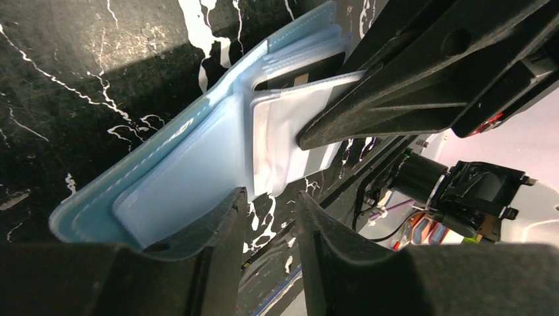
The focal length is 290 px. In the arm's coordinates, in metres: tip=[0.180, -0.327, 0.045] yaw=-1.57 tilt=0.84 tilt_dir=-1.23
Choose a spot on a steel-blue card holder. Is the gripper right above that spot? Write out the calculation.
Steel-blue card holder: at (82, 220)
Where the gripper would land: (251, 182)
Error right in the image ~ -0.075 m
Error up in the image ~ 0.019 m (measured in the arm's xy plane; from this camera angle, the point appears below the landing spot)
Image right, in the arm's axes = (cos(yaw), sin(yaw)) = (cos(-1.57), sin(-1.57)) = (0.001, -1.000)
Image up, in the arm's axes = (-sin(yaw), cos(yaw)) = (1.000, 0.001)
Move = error right * image right + error up * image up = -0.075 * (0.001, -1.000) + 0.019 * (1.000, 0.001) = (0.019, 0.075) m
Goal = tip + move = (0.180, -0.327) + (0.019, 0.075) = (0.199, -0.252) m
Distance to move = sqrt(0.019**2 + 0.075**2) = 0.077 m
Lined up (within 0.02 m)? 0.077 >= 0.02, so no
